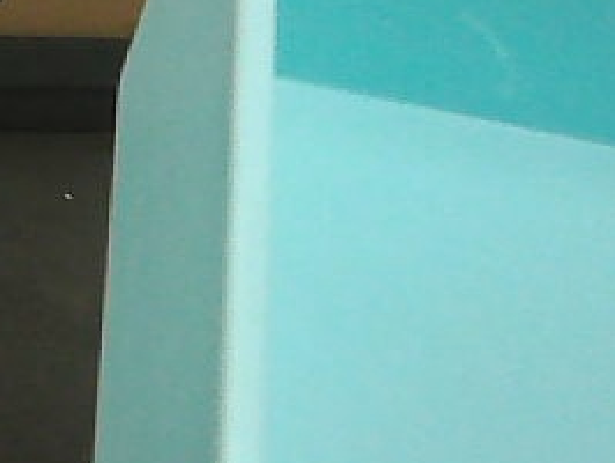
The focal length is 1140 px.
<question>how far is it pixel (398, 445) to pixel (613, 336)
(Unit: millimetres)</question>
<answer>~56 millimeters.</answer>
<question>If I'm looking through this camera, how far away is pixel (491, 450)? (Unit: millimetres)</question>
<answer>~220 millimeters.</answer>
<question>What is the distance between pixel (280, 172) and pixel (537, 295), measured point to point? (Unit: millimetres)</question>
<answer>~57 millimeters.</answer>
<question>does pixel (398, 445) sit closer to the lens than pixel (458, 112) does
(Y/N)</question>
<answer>Y.</answer>
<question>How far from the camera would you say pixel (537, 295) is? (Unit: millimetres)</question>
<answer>~236 millimeters.</answer>
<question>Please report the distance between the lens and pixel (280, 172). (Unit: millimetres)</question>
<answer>~229 millimeters.</answer>
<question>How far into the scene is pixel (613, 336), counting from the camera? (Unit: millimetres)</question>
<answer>~240 millimeters.</answer>
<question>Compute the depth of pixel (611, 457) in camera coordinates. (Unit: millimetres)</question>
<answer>~231 millimeters.</answer>
